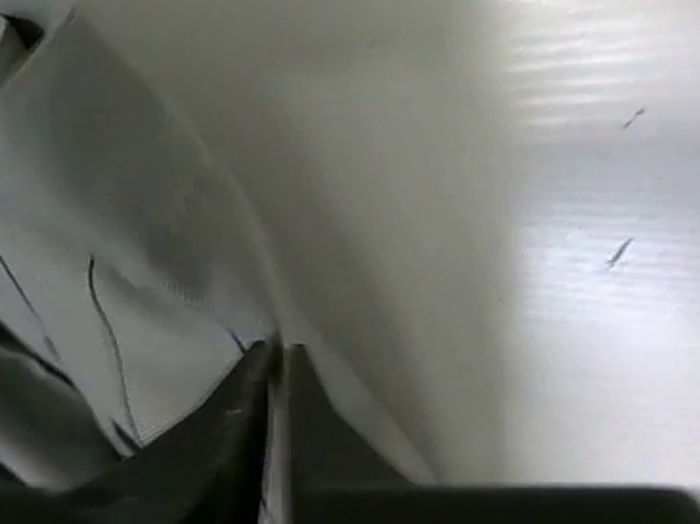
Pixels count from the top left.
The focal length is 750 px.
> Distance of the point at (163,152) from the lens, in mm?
243 millimeters
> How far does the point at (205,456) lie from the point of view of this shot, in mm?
88 millimeters
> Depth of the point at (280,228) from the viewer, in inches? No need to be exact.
10 inches
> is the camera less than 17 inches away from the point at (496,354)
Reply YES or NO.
YES
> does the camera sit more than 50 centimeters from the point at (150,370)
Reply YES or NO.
NO
